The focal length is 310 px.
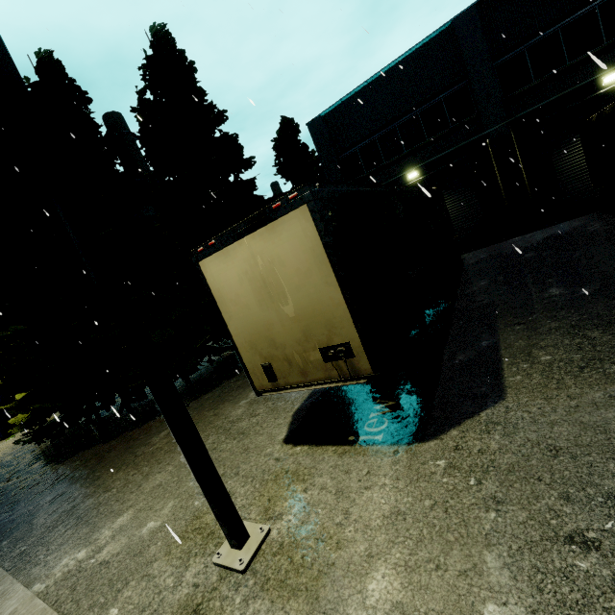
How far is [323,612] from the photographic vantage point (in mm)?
2629

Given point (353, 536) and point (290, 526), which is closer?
point (353, 536)

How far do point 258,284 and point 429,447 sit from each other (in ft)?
10.3

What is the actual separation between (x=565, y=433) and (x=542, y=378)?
1214 millimetres

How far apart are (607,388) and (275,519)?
14.4 ft

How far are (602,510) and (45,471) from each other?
12792mm

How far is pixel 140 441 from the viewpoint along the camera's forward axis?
848 cm

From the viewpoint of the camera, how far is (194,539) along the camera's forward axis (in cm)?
407

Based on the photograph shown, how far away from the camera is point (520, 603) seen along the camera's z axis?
218cm

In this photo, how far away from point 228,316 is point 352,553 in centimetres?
335

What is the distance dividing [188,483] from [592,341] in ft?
23.0

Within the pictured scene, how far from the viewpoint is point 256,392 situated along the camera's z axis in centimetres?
508

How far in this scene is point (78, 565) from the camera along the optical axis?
4.50 metres

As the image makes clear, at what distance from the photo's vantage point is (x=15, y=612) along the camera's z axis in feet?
12.6

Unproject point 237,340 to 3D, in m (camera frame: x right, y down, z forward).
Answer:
(-1.11, 0.53, 4.88)

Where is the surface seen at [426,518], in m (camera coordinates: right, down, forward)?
(1.19, 2.11, 3.07)

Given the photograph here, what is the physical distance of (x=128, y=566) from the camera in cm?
408

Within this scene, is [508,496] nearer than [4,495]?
Yes

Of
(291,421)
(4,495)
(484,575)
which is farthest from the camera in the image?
(4,495)

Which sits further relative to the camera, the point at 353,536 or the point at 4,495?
the point at 4,495

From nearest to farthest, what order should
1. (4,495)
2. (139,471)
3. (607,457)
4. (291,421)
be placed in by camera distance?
(607,457) → (291,421) → (139,471) → (4,495)

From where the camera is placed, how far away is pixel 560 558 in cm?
234

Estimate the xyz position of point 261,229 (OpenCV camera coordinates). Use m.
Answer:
(-0.59, -1.02, 4.00)
